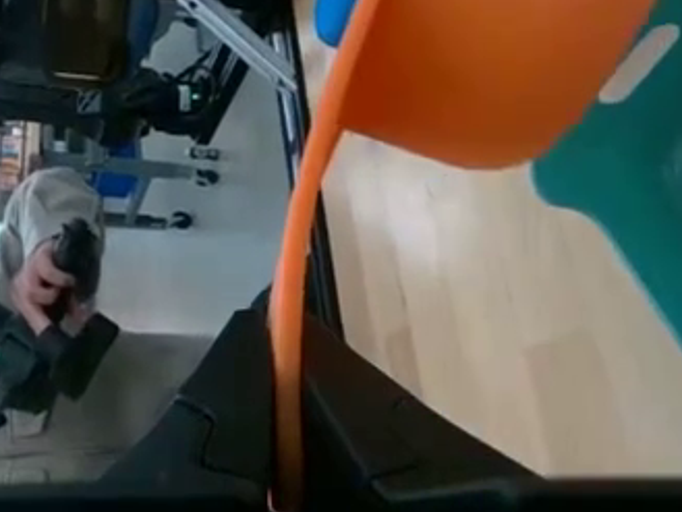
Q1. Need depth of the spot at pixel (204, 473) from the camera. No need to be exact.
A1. 6 cm

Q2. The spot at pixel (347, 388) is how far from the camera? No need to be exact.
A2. 8 cm

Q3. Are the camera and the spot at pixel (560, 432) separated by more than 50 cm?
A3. no

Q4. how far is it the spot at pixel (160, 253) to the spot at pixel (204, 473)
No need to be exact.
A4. 360 cm

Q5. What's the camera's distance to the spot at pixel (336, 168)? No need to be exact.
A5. 56 cm

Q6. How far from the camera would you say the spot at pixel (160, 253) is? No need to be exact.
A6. 353 cm

